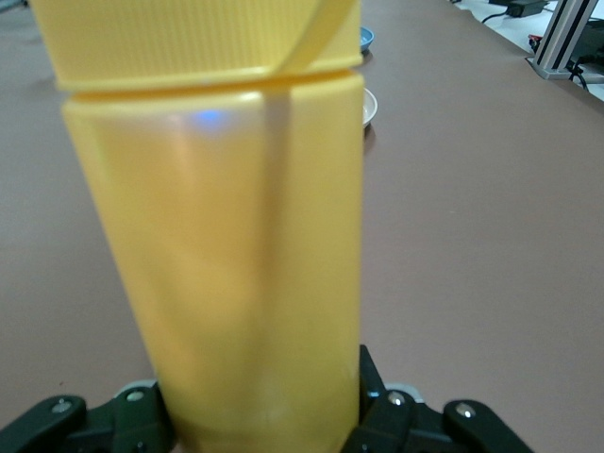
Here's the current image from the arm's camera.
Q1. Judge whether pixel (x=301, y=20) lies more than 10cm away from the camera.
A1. no

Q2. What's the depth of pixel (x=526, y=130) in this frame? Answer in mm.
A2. Pixel (x=526, y=130) is at a depth of 465mm.

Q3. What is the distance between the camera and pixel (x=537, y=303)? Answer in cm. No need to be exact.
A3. Pixel (x=537, y=303) lies at roughly 27cm from the camera.

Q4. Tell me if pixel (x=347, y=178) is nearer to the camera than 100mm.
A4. yes

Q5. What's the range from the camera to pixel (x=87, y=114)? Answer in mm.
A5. In camera coordinates, pixel (x=87, y=114) has a depth of 65mm.

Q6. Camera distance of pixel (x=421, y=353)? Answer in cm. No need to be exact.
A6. In this image, the depth of pixel (x=421, y=353) is roughly 24cm.

